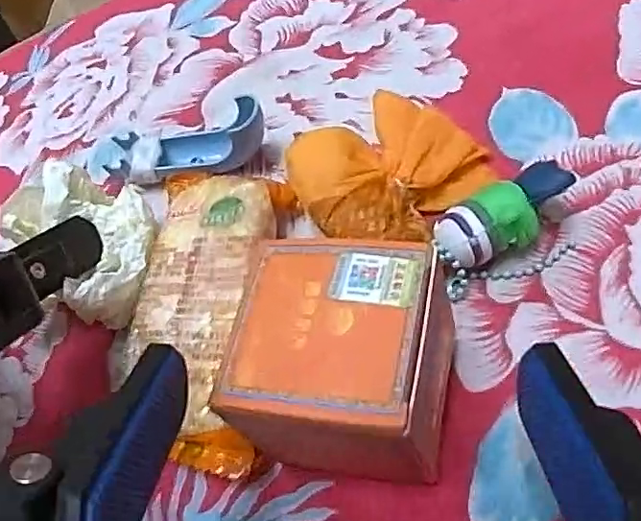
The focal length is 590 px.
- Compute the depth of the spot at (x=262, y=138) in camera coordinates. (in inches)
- approx. 8.6 in
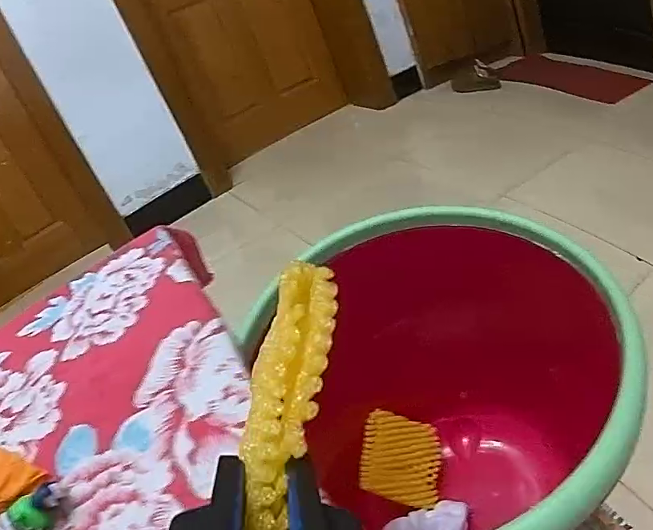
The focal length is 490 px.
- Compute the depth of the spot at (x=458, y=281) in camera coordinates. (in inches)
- approx. 13.9 in
